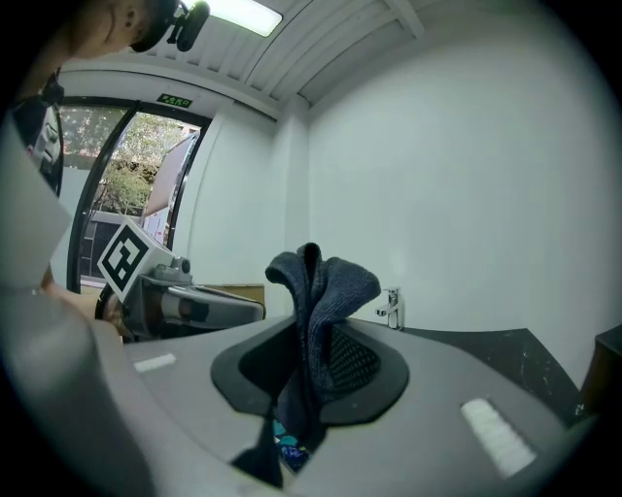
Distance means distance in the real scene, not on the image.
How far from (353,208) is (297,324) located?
0.75 m

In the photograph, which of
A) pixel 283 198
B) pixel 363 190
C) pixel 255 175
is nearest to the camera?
pixel 363 190

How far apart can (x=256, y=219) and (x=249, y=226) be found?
0.08 meters

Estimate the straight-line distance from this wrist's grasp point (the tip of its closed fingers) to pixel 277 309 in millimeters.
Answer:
824

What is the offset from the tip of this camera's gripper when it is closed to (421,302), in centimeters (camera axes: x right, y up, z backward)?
(41.9, -16.0, -35.3)

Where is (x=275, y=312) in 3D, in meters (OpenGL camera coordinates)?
(-0.225, -0.406, -0.841)

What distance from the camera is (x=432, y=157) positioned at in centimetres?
45.8

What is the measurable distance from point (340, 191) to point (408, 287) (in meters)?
0.62

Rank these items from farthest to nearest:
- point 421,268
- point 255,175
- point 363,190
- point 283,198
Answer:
point 255,175, point 283,198, point 363,190, point 421,268

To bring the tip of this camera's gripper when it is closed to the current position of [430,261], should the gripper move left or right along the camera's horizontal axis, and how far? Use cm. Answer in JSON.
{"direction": "right", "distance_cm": 44.6}

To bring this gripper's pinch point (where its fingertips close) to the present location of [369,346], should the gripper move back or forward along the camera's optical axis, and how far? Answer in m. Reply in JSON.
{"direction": "back", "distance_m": 0.046}

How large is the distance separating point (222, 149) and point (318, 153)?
2.515ft

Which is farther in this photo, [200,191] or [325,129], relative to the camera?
[325,129]

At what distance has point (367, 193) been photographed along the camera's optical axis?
69.8 cm

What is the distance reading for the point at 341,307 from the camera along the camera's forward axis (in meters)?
0.09

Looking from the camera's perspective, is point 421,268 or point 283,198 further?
point 283,198

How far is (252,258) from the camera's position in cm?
99.2

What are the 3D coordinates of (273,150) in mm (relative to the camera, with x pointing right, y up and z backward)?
(-354, 873, -1184)

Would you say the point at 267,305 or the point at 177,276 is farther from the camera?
the point at 267,305

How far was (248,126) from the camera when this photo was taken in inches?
43.16

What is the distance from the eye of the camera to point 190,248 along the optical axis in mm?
745

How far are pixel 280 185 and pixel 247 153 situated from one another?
0.51 m

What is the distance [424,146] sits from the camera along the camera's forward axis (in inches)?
19.07

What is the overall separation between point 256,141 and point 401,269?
4.930 ft

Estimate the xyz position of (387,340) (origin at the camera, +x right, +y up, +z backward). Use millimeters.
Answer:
(38, -48, -62)

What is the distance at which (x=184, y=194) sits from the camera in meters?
0.74

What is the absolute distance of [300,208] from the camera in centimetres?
95.7
